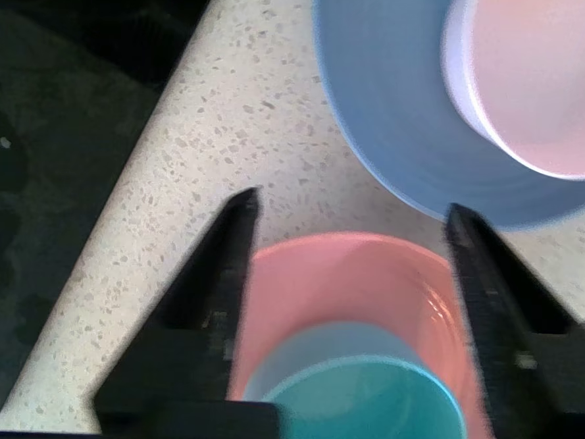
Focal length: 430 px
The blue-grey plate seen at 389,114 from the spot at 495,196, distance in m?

Around 0.068 m, point to point.

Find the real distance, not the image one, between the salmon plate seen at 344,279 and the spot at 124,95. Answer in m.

0.132 m or so.

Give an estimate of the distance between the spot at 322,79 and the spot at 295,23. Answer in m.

Straight line: 0.032 m.

